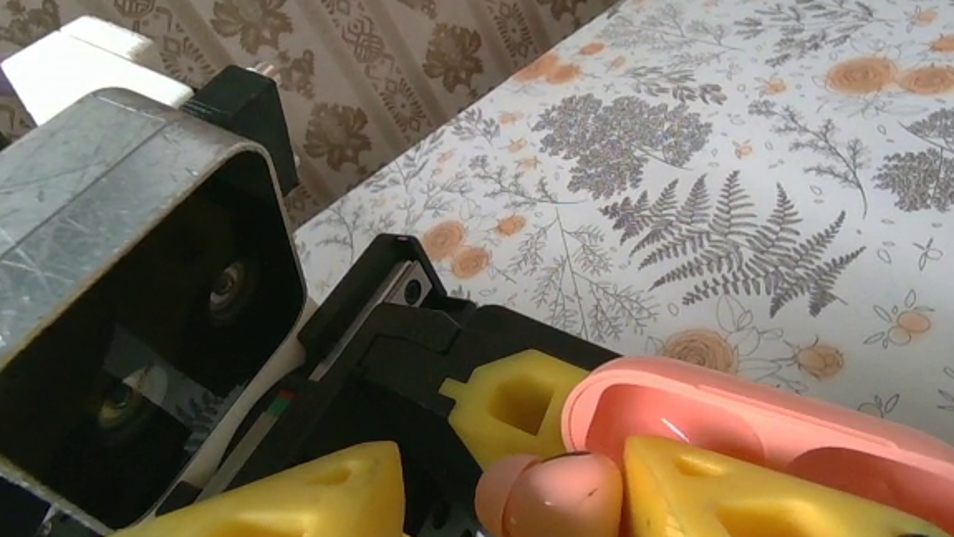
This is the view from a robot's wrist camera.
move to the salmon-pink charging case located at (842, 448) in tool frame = right by 0.044 metres, up by 0.008 metres and back by 0.005 metres
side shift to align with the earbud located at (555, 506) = right by 0.005 metres
